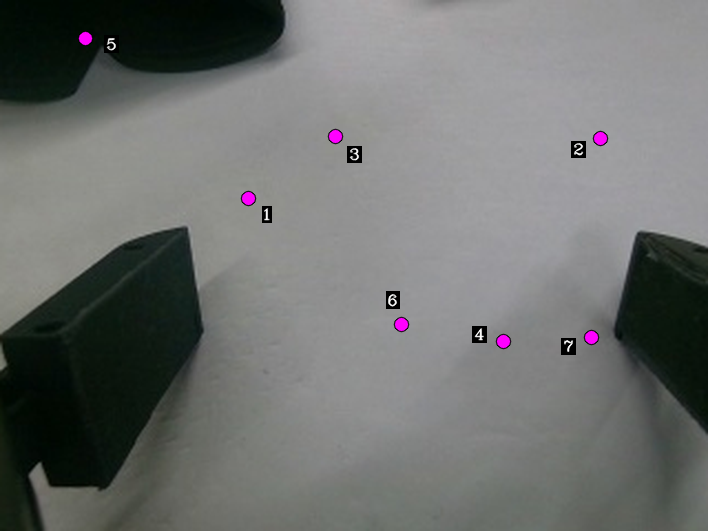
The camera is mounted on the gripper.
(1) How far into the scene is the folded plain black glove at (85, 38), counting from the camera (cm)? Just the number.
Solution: 13.0
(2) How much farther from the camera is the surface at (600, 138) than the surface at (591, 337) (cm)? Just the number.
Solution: 2.2
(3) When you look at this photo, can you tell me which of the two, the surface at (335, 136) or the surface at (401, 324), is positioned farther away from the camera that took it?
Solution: surface at (335, 136)
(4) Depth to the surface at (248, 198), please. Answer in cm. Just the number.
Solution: 11.4
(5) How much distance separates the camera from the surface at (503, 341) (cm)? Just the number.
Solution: 9.8
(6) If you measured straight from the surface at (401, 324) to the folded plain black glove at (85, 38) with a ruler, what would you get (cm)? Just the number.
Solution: 11.3
